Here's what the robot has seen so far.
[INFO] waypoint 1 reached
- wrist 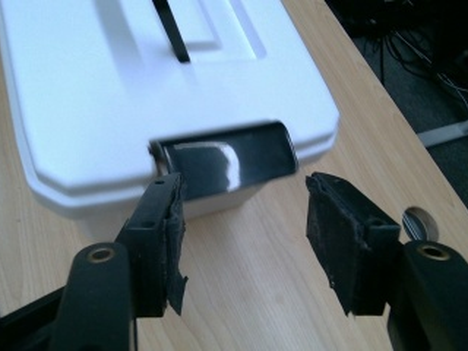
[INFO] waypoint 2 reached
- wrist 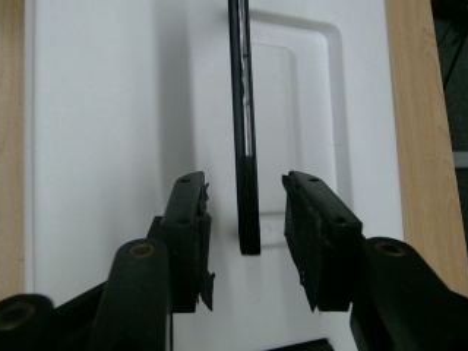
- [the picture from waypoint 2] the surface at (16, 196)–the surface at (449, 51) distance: 157.2 centimeters.
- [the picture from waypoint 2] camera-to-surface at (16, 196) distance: 22.7 centimeters.
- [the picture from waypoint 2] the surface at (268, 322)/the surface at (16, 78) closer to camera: The surface at (268, 322).
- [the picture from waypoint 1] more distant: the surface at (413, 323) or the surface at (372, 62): The surface at (372, 62).
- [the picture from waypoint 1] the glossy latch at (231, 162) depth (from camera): 15.0 centimeters.
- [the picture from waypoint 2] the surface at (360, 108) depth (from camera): 16.6 centimeters.
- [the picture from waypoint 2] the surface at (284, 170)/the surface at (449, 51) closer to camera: The surface at (284, 170).
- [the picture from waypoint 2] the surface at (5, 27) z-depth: 23.3 centimeters.
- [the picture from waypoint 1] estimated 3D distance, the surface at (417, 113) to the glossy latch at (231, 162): 152.3 centimeters.
